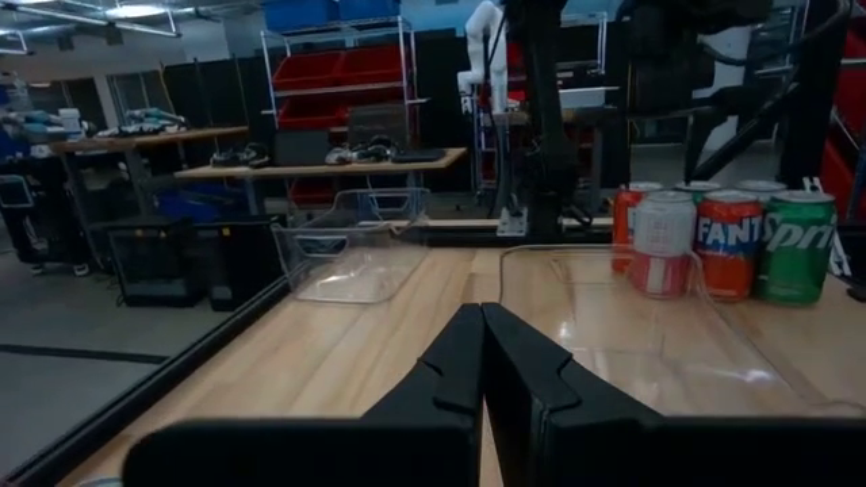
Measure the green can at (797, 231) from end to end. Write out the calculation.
Actual size ≈ 12.5 cm
Edge pixels: (787, 303), (804, 190)
Size in the image = sqrt((804 - 787)^2 + (303 - 190)^2) = 114 px
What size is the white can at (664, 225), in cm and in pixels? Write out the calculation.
Actual size ≈ 8.2 cm
Edge pixels: (662, 256), (667, 190)
Size in the image = sqrt((667 - 662)^2 + (256 - 190)^2) = 66 px
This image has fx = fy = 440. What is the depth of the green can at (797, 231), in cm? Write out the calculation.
Depth = focal length * actual size / size in the image = 440 * 12.5 / 114 = 48.2 cm
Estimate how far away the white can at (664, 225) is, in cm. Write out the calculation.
Depth = focal length * actual size / size in the image = 440 * 8.2 / 66 = 54.7 cm
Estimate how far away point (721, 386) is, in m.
0.37
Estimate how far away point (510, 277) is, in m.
0.63
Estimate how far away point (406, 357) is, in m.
0.45
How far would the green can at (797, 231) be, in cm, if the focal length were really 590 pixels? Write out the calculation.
Depth = focal length * actual size / size in the image = 590 * 12.5 / 114 = 64.7 cm
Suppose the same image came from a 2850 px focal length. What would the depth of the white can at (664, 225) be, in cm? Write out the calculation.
Depth = focal length * actual size / size in the image = 2850 * 8.2 / 66 = 354.1 cm
